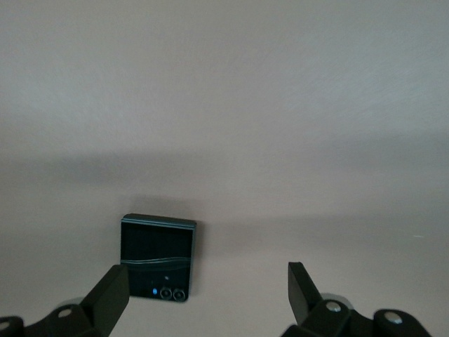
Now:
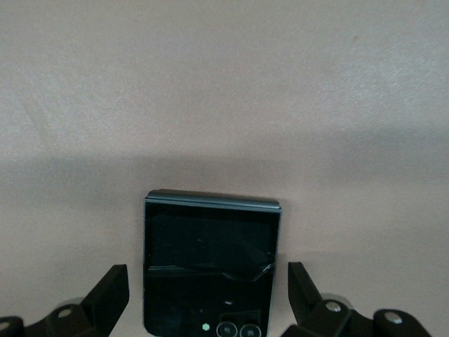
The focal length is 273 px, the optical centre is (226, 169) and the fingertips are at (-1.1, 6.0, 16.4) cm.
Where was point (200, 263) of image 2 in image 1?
[151, 256]
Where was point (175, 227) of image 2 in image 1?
[137, 235]
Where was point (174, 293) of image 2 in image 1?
[137, 272]
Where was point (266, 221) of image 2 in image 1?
[186, 234]
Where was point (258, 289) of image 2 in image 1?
[181, 270]
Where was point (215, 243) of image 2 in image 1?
[159, 245]
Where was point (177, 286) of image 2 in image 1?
[138, 268]
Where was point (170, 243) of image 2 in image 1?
[135, 244]
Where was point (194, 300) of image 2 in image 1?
[148, 276]
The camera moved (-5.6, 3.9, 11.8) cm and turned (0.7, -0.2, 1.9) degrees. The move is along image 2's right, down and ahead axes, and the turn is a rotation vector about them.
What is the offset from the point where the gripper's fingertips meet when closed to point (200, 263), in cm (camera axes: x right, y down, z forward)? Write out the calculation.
Match in image 1: (151, 256)
Lens distortion: small
With the camera's turn undone = (151, 256) rotated by (-0.7, 0.2, -1.9) degrees = (155, 262)
Shift in x = 155 - 200 = -45 px
Pixels from centre = 155 - 226 = -71 px
Depth = (focal length * move right - pixels from centre * move ahead) / shift = (273 * (-5.6) - (-71) * 11.8) / (-45) = (-1528.8 - (-837.8)) / (-45) = -691 / (-45) = 15.4 cm
Right of the camera = (x - centre x) * depth / focal length = (200 - 226) * 15.4 / 273 = -1.5 cm
Down from the camera = (y - centre y) * depth / focal length = (263 - 169) * 15.4 / 273 = 5.3 cm
From the fingertips = (right, down, depth) - fingertips = (-1.5, 5.3, 15.4) - (-1.1, 6.0, 16.4) = (-0.4, -0.7, -1.0) cm
If I closed now, would that point be between the fingertips? yes
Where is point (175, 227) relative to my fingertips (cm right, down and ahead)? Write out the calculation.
Match in image 1: (137, 235)
Lens distortion: small
With the camera's turn undone = (137, 235) rotated by (-0.7, 0.2, -1.9) degrees = (140, 241)
Shift in x = 140 - 175 = -35 px
Pixels from centre = 140 - 226 = -86 px
Depth = (focal length * move right - pixels from centre * move ahead) / shift = (273 * (-5.6) - (-86) * 11.8) / (-35) = (-1528.8 - (-1014.8)) / (-35) = -514 / (-35) = 14.7 cm
Right of the camera = (x - centre x) * depth / focal length = (175 - 226) * 14.7 / 273 = -2.7 cm
Down from the camera = (y - centre y) * depth / focal length = (227 - 169) * 14.7 / 273 = 3.1 cm
From the fingertips = (right, down, depth) - fingertips = (-2.7, 3.1, 14.7) - (-1.1, 6.0, 16.4) = (-1.6, -2.9, -1.7) cm
If I closed now, would that point be between the fingertips? no
